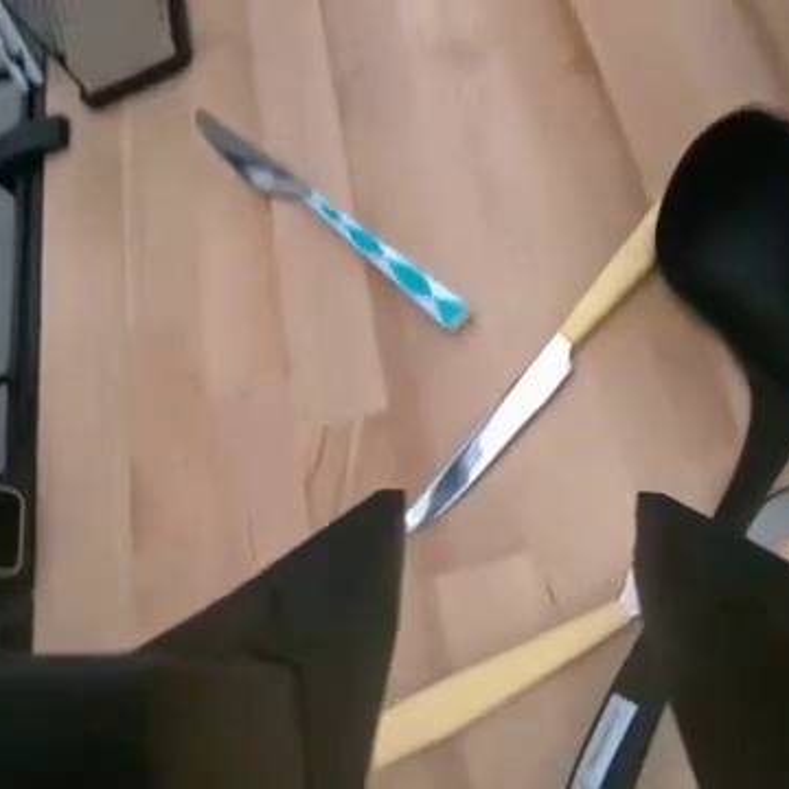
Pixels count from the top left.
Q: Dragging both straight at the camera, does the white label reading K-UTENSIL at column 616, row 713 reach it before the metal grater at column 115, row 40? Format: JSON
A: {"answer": "yes"}
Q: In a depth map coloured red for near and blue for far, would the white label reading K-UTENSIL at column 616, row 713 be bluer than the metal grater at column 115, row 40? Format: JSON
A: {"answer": "no"}
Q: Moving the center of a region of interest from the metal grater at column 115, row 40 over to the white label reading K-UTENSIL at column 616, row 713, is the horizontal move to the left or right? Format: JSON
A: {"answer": "right"}
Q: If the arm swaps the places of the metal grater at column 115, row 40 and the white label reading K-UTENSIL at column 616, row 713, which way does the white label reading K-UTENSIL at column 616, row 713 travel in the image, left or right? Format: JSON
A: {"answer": "left"}
